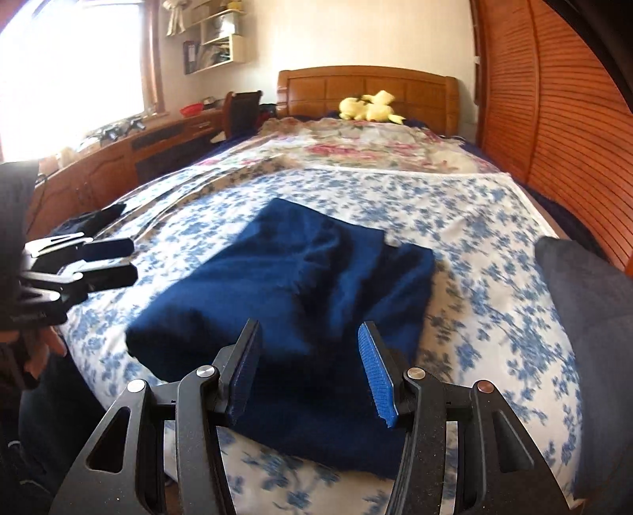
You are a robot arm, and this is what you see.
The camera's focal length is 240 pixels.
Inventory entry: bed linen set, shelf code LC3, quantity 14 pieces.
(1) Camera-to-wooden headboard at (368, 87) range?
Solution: I'd say 146.6 cm.
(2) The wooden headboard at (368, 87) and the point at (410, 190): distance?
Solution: Roughly 146.1 cm.
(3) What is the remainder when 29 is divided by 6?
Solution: The remainder is 5.
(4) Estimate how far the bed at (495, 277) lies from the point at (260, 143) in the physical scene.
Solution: roughly 128.0 cm
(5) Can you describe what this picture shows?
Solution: A black two-jawed gripper points at a folded navy cloth on a bed with a blue-and-white floral cover, in a room with wooden furniture and a bright window.
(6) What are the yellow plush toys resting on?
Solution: The far end of the bed
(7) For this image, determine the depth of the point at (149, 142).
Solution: It's about 115.4 cm away.
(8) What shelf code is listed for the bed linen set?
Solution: The shelf code listed is LC3.
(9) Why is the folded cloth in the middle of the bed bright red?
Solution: It isn't red; it's navy blue.
